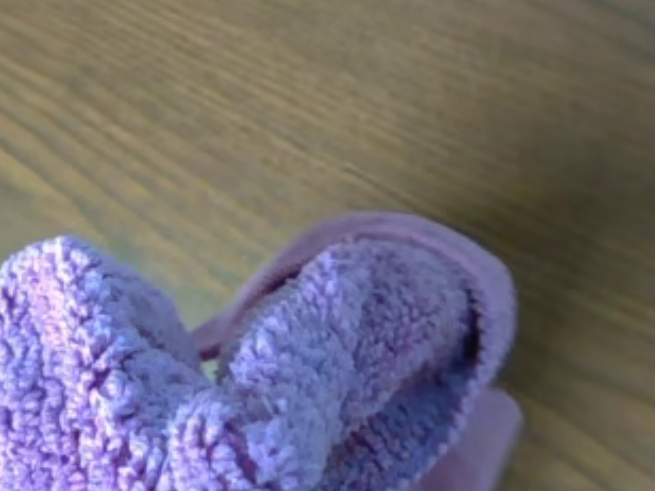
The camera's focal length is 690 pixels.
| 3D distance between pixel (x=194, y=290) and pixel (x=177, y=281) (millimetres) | 10 |
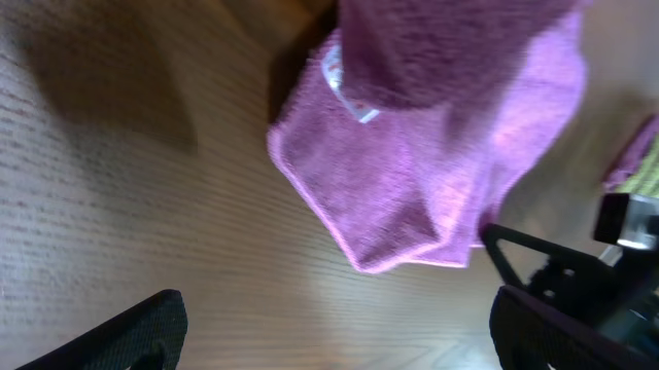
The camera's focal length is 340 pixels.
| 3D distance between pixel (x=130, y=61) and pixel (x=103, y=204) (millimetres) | 51 |
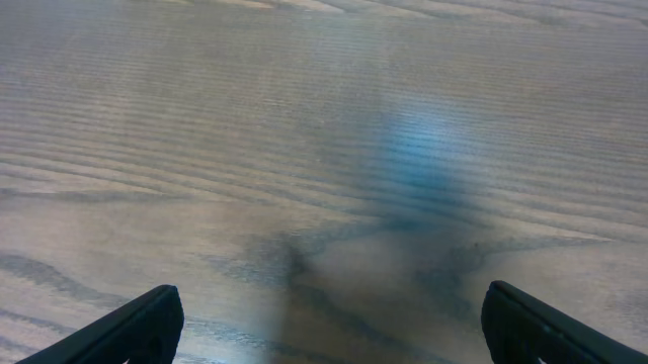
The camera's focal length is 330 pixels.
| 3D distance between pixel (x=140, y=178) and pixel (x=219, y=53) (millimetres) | 116 |
